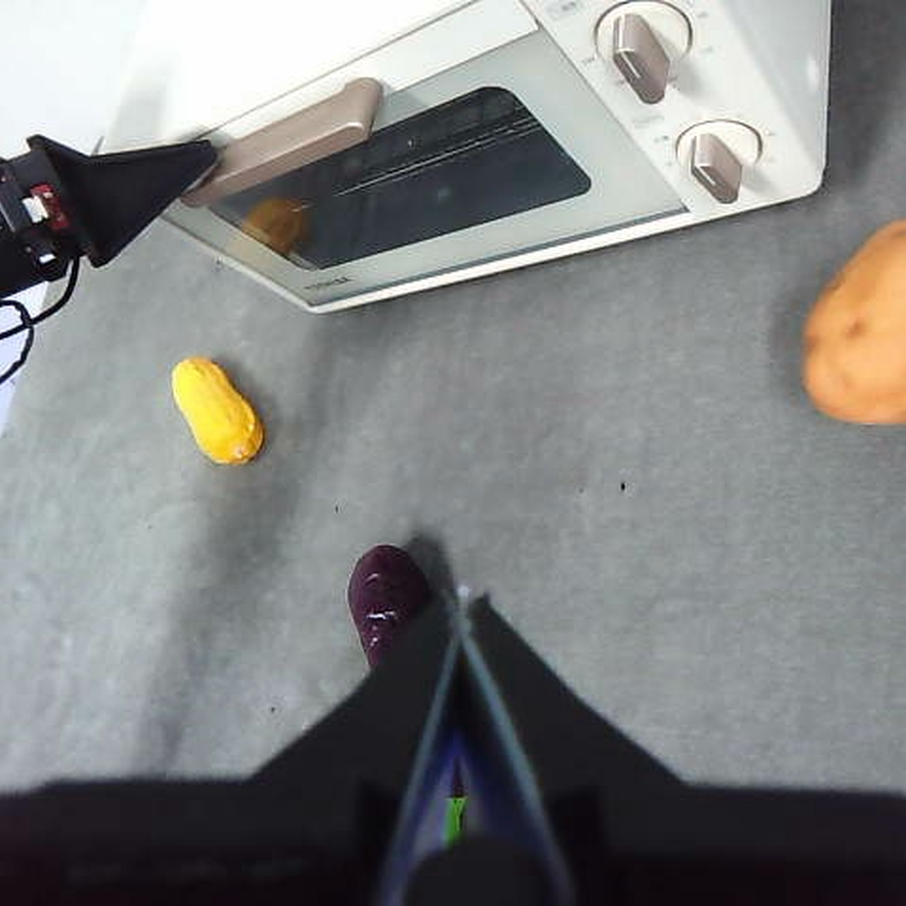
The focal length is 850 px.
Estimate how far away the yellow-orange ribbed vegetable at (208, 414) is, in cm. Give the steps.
Actual span ≈ 4.2 cm
Edges: (191, 426), (239, 394)
Apparent span = sqrt((239 - 191)^2 + (426 - 394)^2) = 58 px
Distance = focal length * actual span / apparent span = 850 * 4.2 / 58 = 61.6 cm
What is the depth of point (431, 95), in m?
0.38
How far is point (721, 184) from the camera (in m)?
0.39
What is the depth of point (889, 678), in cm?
34.8
